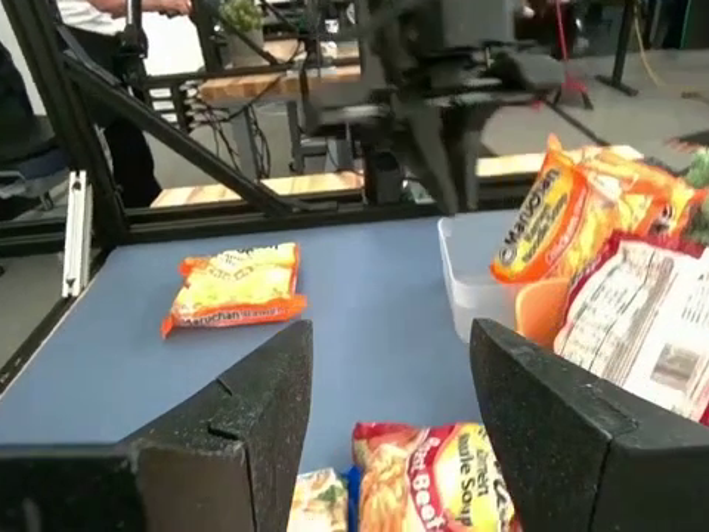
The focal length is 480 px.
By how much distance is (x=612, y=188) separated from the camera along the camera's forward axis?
1.223ft

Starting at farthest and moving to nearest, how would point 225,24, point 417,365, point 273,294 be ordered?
1. point 225,24
2. point 273,294
3. point 417,365

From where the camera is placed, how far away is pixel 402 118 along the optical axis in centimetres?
30.8

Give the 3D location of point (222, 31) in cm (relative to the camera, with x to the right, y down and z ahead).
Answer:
(-43.0, -76.1, 155.5)

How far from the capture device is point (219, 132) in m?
1.620

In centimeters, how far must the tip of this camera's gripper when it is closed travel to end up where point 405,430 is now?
22.1

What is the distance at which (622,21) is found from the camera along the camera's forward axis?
4084 mm

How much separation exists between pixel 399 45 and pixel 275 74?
4.173ft

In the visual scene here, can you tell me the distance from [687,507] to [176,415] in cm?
6.0

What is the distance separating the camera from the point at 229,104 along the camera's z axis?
1501mm

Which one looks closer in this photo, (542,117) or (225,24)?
(225,24)

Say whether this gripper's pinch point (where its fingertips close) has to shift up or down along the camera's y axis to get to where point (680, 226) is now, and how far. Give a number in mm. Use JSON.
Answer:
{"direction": "up", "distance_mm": 46}

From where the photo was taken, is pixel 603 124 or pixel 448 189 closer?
pixel 448 189

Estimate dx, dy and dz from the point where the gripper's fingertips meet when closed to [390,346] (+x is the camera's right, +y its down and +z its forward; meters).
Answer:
(0.020, 0.052, 0.309)

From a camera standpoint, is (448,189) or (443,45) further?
(448,189)

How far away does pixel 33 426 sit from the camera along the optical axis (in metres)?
0.376

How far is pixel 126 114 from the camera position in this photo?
21.30 inches

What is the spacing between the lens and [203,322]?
1.475ft

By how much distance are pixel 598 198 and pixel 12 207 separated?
8.135 ft

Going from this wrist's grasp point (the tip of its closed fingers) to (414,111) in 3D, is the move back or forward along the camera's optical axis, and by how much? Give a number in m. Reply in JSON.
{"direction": "forward", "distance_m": 0.200}

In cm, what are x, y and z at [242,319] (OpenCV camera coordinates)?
(-10.4, 5.0, 45.2)

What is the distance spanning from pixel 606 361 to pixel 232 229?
460mm

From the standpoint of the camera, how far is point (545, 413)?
0.073 metres

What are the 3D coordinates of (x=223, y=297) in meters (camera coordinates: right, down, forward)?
(-0.121, 0.029, 0.448)

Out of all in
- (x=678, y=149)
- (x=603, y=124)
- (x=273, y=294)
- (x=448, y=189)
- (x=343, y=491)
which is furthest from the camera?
(x=603, y=124)

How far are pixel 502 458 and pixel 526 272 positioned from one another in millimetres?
356

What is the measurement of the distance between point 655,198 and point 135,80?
1.604 m
